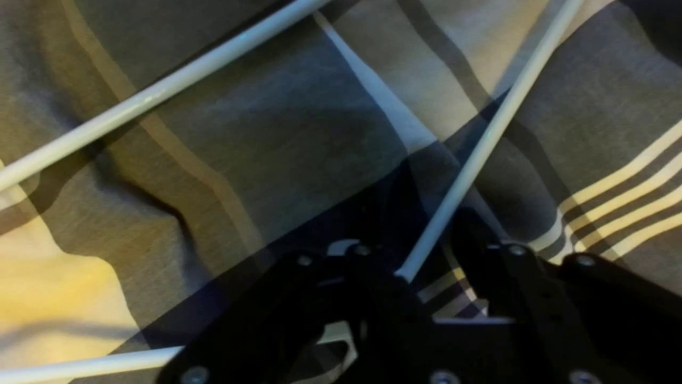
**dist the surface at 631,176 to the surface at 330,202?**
Roughly 5.3 inches.

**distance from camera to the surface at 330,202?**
Around 6.5 inches.

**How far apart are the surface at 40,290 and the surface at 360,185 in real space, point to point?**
Around 5.7 inches, point to point.

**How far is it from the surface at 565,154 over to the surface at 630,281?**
My estimate is 3.1 inches.

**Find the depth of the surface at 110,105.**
6.0 inches, roughly.

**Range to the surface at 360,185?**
That's 6.4 inches.

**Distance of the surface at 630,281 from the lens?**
Around 4.3 inches.

